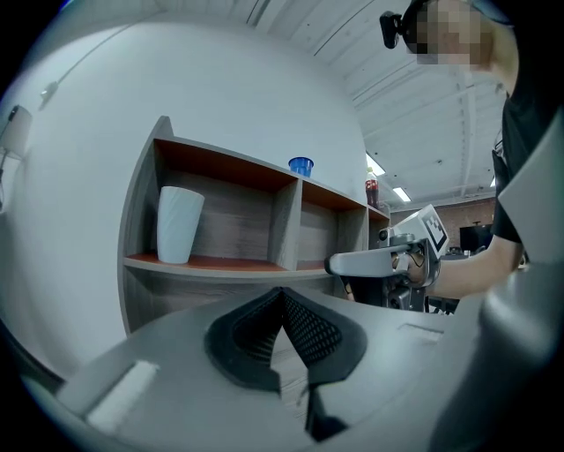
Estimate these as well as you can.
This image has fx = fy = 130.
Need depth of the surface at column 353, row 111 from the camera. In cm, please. 85
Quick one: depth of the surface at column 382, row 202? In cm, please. 439
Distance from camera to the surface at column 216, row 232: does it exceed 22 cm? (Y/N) Y
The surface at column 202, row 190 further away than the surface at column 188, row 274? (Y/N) Y
